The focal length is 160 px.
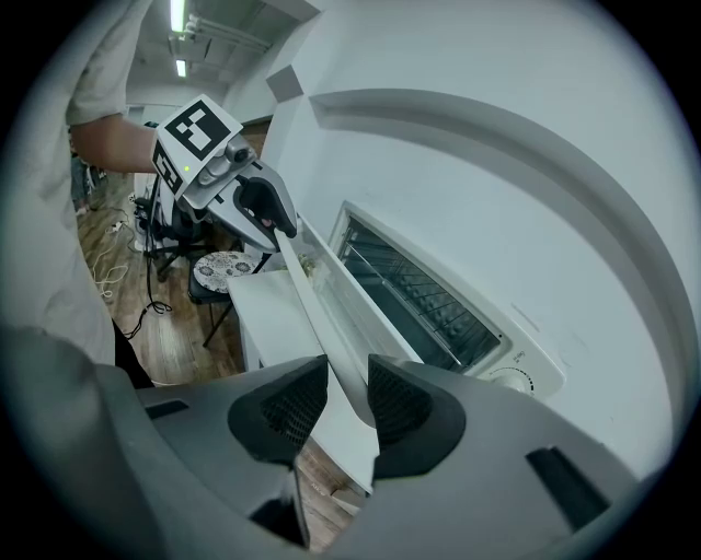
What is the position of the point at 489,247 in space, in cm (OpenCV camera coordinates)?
(47.5, -10.2, 46.8)

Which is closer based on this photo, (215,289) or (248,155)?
(248,155)

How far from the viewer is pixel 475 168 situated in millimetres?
434

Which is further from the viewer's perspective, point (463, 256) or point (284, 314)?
point (463, 256)

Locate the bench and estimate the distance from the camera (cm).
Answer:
(262, 313), 33.5 cm

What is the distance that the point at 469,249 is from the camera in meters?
0.513

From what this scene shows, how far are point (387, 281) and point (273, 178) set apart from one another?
41.0 centimetres

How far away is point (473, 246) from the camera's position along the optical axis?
501mm

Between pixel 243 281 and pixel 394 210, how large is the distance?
0.618m

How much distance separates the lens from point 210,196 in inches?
5.32

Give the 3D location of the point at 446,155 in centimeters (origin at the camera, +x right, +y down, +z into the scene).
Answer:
(35.6, -45.2, 48.4)

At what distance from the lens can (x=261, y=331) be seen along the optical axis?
11.83 inches

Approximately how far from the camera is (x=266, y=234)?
0.612 ft

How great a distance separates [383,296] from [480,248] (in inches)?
15.40

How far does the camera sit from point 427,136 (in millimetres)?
500

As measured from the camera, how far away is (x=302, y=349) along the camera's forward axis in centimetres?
31.0

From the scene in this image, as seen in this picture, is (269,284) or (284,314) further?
(269,284)

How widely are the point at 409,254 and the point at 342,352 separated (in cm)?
15.7
